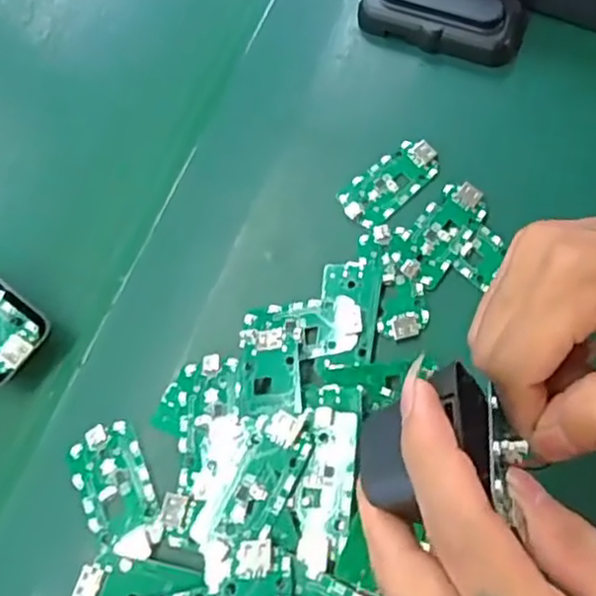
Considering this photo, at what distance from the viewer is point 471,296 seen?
35.7 cm

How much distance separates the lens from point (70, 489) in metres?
0.368

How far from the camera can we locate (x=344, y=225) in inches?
15.19

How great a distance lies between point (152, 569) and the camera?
1.137ft

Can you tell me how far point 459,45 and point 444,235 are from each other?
0.431ft

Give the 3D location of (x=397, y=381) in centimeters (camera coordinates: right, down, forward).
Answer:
(5.4, 3.9, 34.8)

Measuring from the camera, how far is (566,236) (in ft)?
0.711

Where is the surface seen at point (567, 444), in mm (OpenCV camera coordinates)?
(93, 48, 224)

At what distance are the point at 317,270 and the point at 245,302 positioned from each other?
0.138 ft

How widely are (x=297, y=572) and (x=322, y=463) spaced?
0.043 metres

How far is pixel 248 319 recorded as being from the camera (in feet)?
1.222

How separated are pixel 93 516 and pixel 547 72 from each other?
0.349m

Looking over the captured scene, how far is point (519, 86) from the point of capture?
386 mm

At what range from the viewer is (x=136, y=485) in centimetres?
36.0

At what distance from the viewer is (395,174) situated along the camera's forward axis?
0.383 m

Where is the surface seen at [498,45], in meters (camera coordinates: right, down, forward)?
(0.129, -0.162, 0.380)
